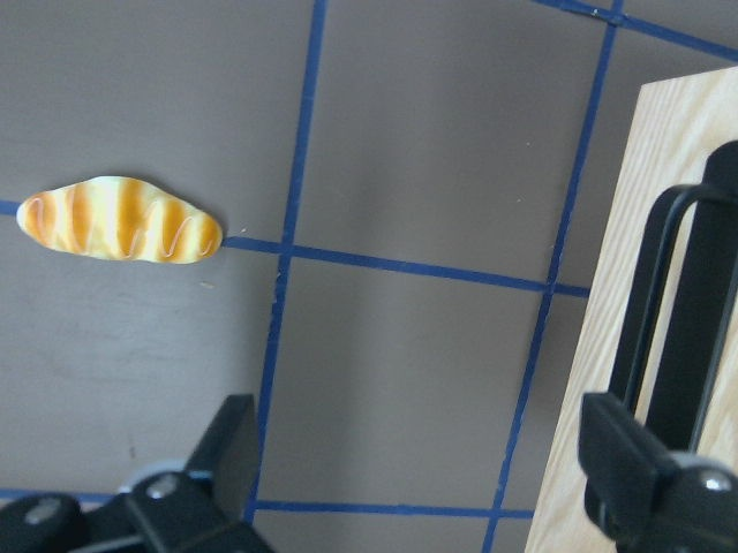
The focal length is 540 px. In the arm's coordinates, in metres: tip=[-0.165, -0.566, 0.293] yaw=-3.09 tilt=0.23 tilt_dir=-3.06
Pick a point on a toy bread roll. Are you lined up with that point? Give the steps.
Toy bread roll: at (104, 218)
Spot straight below the gripper: (319, 254)
Error right in the picture ≈ -0.149 m
Error up in the picture ≈ 0.038 m
Picture right, in the arm's axes = (cos(yaw), sin(yaw)) = (cos(-3.09), sin(-3.09)) = (-0.999, -0.052)
Picture up, in the arm's axes = (-sin(yaw), cos(yaw)) = (0.052, -0.999)
Move = error right · picture right + error up · picture up = -0.149 · (-0.999, -0.052) + 0.038 · (0.052, -0.999) = (0.151, -0.030) m
Goal = tip + move = (-0.165, -0.566) + (0.151, -0.030) = (-0.014, -0.596) m
Length of the move = √(0.151² + (-0.030)²) = 0.154 m
Lined up (within 0.02 m)? 0.154 ≥ 0.02, so no
